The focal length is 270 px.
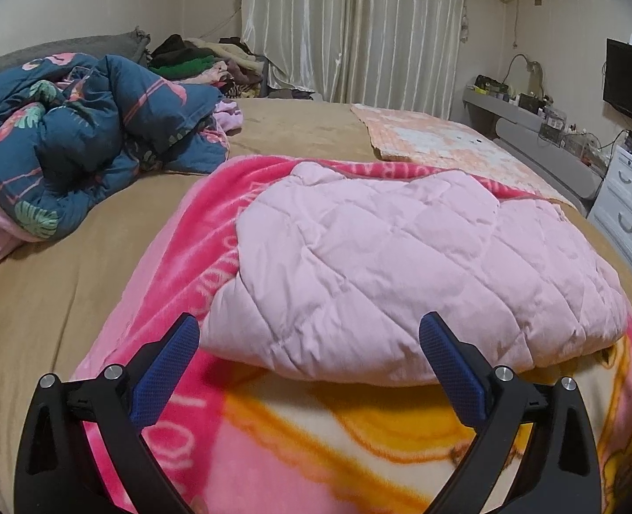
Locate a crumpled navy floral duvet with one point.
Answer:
[71, 138]

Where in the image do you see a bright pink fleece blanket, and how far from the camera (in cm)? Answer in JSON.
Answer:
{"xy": [185, 244], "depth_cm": 36.2}

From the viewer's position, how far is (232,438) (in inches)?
7.01

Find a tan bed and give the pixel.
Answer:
(35,296)

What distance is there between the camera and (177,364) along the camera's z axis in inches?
3.41

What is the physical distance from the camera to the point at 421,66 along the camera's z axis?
1999 millimetres

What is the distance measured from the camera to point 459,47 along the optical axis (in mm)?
1812

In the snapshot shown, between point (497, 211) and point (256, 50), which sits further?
point (256, 50)

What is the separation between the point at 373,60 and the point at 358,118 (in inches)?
60.86

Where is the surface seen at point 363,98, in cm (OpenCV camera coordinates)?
(47.1, -150.1, 224.5)

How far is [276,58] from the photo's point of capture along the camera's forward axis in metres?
2.011

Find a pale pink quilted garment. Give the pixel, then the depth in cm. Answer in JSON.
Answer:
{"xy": [400, 270], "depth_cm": 20.1}

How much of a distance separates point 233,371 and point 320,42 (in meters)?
2.614

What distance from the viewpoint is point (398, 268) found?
20.3cm

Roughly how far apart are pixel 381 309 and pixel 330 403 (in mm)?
100

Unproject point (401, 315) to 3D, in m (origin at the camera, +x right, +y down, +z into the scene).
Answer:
(0.060, 0.042, 0.182)

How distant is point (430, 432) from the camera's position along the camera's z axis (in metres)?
0.184

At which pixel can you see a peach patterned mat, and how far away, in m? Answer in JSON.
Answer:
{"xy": [431, 142], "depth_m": 0.887}

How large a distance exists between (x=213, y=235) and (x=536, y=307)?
39.2 cm

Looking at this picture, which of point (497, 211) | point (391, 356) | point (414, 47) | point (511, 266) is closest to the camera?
point (391, 356)

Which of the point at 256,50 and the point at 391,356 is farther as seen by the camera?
the point at 256,50

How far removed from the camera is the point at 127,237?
381 mm
